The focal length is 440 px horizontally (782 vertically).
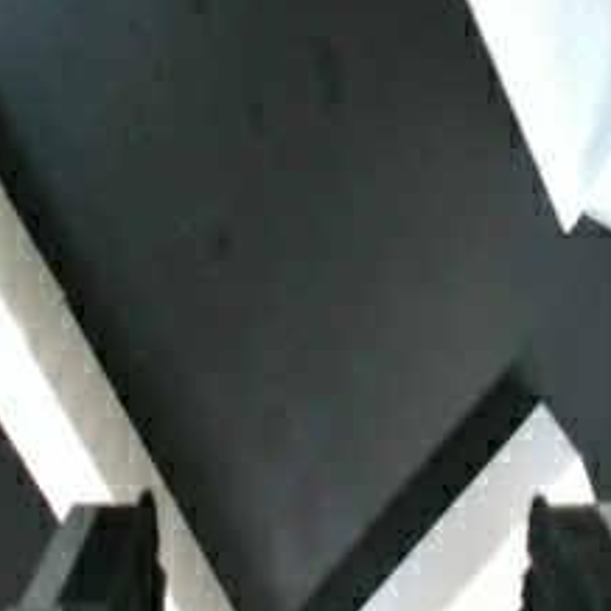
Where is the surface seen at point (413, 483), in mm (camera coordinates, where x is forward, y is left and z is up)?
(210, -51, -48)

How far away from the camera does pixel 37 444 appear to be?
0.167 m

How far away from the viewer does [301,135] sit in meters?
0.182

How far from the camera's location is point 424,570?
0.675 ft

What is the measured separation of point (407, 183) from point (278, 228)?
5.6 centimetres

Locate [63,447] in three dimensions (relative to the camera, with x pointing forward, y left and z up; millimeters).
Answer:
(168, 91, -30)

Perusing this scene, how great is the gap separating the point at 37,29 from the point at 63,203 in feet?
0.125

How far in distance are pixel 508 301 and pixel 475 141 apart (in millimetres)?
44

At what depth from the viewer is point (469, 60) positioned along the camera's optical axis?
179 mm

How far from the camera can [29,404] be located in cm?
16.4

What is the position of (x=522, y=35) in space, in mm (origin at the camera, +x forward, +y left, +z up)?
(177, -87, 61)

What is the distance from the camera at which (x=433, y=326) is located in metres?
0.197

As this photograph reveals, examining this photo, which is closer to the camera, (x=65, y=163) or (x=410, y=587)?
(x=65, y=163)

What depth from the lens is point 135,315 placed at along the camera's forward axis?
0.192 m

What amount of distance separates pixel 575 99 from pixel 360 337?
0.105 metres

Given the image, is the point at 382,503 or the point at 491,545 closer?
the point at 491,545

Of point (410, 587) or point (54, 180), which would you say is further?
point (410, 587)

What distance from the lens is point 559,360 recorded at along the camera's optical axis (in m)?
0.202

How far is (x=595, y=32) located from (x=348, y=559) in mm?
168

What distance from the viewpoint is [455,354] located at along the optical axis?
200 millimetres

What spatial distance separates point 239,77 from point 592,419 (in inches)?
7.24
